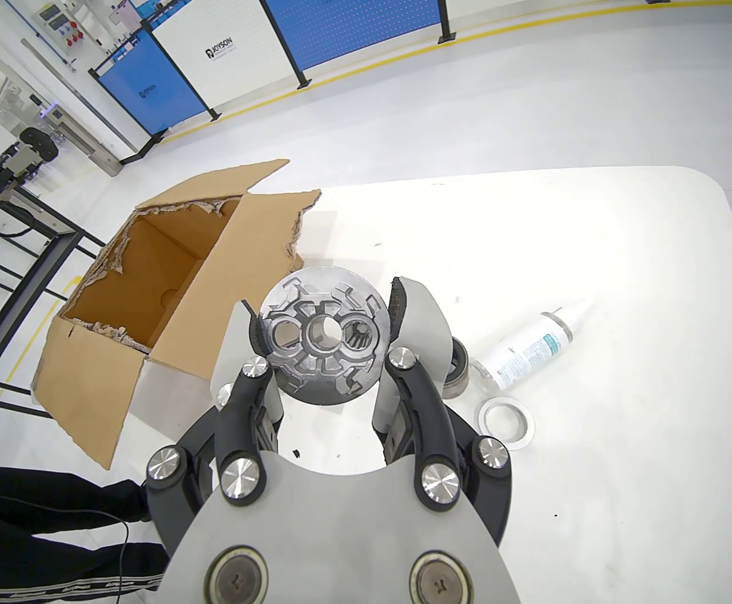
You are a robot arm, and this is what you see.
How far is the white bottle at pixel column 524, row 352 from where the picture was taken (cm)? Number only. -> 26.1
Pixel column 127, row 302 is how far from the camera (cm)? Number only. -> 51.0
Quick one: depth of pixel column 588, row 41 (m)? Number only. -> 1.463
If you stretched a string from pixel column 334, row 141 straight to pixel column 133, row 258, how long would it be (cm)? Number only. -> 186.8
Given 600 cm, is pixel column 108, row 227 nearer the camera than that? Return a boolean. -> true
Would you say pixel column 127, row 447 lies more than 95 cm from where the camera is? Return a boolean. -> false
